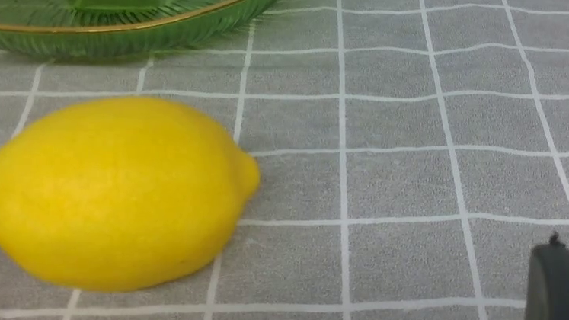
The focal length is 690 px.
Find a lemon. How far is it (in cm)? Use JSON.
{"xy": [118, 187], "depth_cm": 21.3}
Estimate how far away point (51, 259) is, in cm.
21.5
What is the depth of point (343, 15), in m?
0.381
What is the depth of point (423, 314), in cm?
24.1
